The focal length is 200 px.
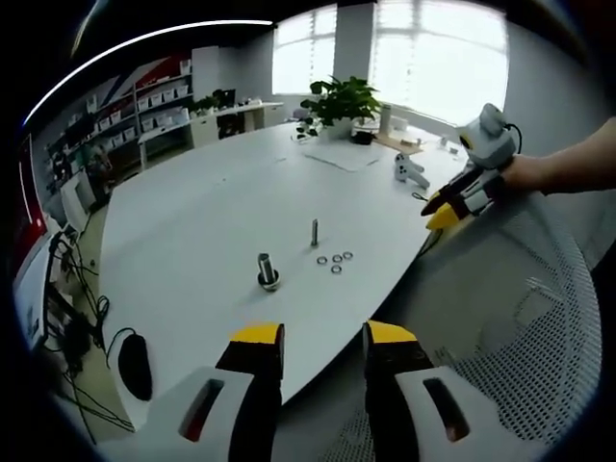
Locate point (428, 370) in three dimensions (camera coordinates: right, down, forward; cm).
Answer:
(4.0, 5.0, 5.5)

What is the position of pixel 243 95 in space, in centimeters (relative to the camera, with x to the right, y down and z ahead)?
(-198.5, -350.0, 403.0)

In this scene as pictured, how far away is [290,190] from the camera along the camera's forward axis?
0.559 metres

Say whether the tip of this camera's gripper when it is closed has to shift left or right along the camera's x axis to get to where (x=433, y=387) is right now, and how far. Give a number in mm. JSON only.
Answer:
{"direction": "right", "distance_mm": 42}

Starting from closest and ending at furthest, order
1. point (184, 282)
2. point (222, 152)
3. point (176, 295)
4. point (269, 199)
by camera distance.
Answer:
point (176, 295) < point (184, 282) < point (269, 199) < point (222, 152)

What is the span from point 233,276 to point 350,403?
27.8 cm

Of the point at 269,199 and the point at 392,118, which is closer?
the point at 269,199

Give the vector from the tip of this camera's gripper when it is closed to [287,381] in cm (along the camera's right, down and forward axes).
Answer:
(-4.1, 14.0, 8.5)

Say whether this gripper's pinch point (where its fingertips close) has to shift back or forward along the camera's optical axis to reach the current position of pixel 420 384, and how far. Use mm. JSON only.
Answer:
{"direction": "back", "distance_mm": 76}

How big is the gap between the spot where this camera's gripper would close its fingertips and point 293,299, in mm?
194

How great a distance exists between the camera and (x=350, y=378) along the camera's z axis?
0.226 metres

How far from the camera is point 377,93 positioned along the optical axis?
7.216ft

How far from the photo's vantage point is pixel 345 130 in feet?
3.267

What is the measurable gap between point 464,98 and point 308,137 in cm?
211.8

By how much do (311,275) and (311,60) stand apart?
3842 mm

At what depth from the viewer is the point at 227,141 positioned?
3.268 feet

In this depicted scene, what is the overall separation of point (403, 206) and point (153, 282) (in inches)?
24.88

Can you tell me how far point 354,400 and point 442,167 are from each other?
3.318 feet

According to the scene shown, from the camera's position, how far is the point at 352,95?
84.6 cm

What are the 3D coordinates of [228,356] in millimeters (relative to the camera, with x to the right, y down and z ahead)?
(-38, 51, 67)

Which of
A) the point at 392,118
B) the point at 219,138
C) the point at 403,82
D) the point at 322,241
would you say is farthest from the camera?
the point at 219,138

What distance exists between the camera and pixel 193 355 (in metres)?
0.214

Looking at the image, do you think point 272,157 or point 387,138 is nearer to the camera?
point 272,157

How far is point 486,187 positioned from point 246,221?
46.0 cm

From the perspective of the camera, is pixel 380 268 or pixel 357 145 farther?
pixel 357 145

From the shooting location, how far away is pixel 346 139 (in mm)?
1019

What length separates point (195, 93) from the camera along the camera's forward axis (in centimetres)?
350.4
